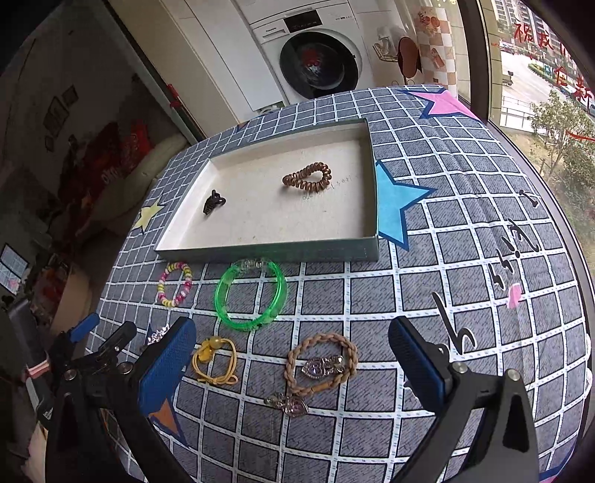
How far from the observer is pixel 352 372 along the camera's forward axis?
14.8cm

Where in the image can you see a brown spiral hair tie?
(308, 177)

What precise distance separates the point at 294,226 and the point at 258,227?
0.046 meters

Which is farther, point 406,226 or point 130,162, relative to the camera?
point 130,162

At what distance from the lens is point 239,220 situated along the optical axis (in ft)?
0.956

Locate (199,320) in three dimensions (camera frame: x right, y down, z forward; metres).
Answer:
(-0.101, 0.073, 0.231)

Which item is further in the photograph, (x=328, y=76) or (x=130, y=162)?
(x=130, y=162)

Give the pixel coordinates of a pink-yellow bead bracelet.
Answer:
(174, 284)

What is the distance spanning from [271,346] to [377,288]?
103mm

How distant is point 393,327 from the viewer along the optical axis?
0.311 ft

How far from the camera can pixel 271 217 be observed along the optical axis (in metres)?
0.270

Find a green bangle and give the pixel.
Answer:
[251,295]

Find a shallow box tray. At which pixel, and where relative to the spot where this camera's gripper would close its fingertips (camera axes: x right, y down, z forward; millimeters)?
[283, 256], offset (-9, -33, 91)

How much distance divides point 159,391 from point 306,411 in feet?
0.410

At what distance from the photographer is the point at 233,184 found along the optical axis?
1.142ft

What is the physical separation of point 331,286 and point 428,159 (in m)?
0.203

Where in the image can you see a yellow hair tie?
[216, 359]

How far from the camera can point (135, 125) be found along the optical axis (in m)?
1.257

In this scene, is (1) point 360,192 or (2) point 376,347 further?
(1) point 360,192

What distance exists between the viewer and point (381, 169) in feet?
0.825

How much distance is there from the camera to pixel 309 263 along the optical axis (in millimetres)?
221

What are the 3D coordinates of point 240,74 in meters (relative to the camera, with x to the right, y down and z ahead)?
(-0.330, -1.163, 1.125)
